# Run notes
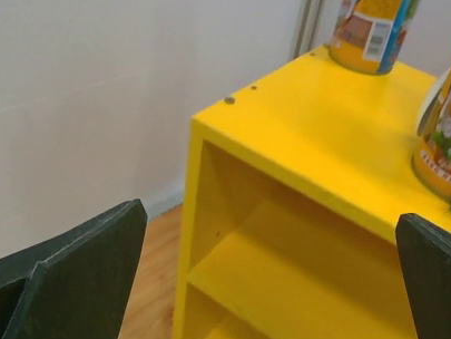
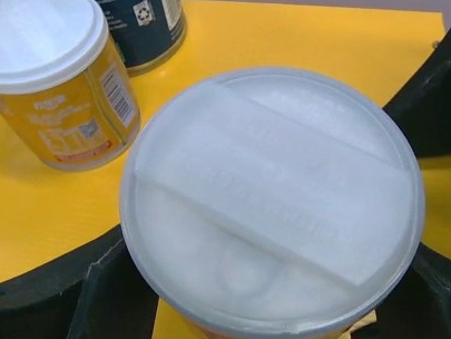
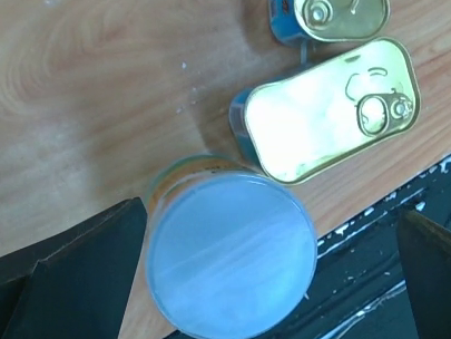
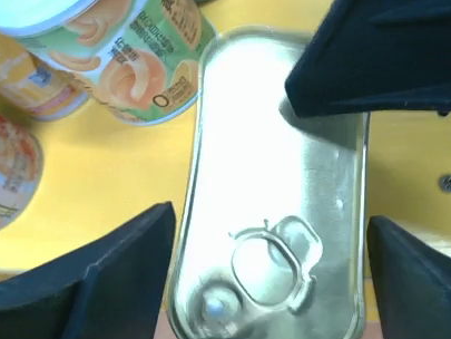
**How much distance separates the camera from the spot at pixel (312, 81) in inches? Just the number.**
5

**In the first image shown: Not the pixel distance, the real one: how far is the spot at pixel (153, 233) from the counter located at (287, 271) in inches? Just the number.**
12

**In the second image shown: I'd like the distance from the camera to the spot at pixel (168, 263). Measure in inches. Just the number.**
4

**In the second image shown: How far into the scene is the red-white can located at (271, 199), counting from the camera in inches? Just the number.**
4

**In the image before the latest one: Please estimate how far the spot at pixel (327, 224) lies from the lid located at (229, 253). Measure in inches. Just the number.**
5

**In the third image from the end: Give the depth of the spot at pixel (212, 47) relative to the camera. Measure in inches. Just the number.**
12

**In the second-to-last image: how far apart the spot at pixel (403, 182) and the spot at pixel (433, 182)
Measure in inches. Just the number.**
1

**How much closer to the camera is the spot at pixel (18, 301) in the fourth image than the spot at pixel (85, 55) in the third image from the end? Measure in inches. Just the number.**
5

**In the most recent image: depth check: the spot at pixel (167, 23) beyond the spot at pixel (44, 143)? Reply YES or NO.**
NO

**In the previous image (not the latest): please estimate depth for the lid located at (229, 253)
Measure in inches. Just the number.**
7

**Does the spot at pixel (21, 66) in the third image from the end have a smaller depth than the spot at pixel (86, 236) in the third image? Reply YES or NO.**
NO

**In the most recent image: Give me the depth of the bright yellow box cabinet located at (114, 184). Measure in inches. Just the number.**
9

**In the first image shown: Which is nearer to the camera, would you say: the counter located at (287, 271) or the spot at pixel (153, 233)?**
counter located at (287, 271)

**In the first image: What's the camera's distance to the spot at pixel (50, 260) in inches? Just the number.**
4

